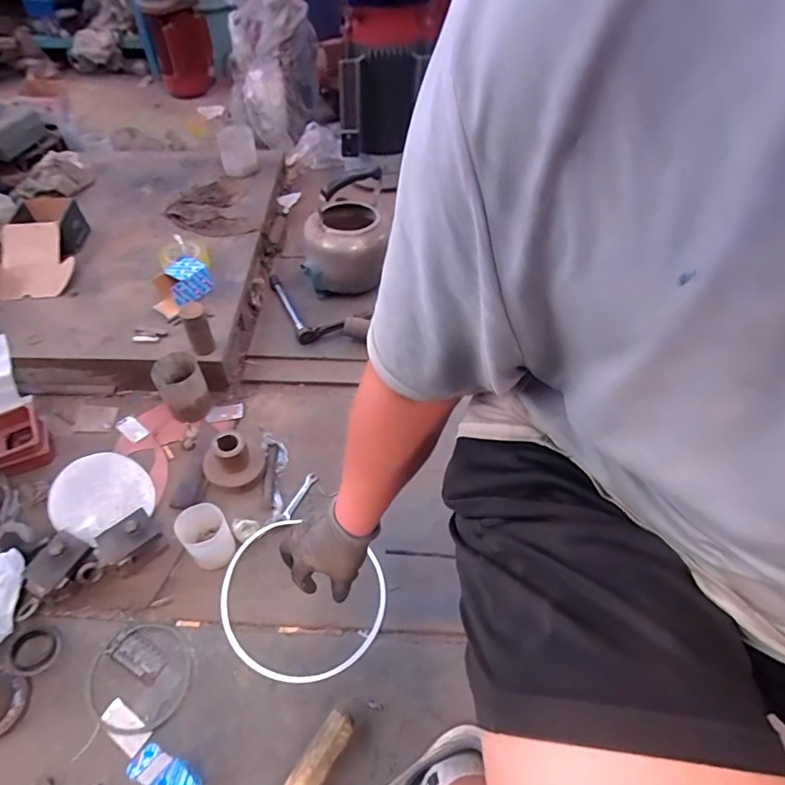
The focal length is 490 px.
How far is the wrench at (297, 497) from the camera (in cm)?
91.2
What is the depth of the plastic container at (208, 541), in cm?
81.8
